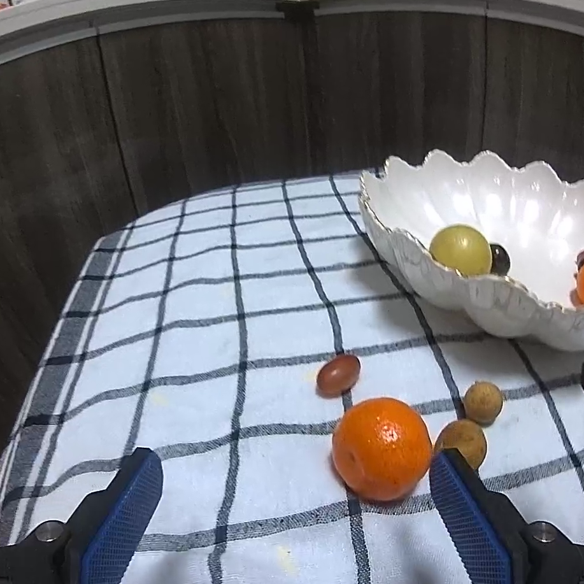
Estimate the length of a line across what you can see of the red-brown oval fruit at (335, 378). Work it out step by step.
Actual span ≈ 3.0 cm
Opposite edges: (316, 392), (359, 361)
Apparent span = sqrt((359 - 316)^2 + (392 - 361)^2) = 53 px
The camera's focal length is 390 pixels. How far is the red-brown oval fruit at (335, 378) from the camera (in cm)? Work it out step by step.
Depth = focal length * actual span / apparent span = 390 * 3.0 / 53 = 22.1 cm
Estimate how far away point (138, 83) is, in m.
0.444
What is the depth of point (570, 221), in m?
0.310
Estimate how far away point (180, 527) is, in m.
0.159
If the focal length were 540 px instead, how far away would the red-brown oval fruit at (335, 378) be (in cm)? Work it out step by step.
Depth = focal length * actual span / apparent span = 540 * 3.0 / 53 = 30.6 cm
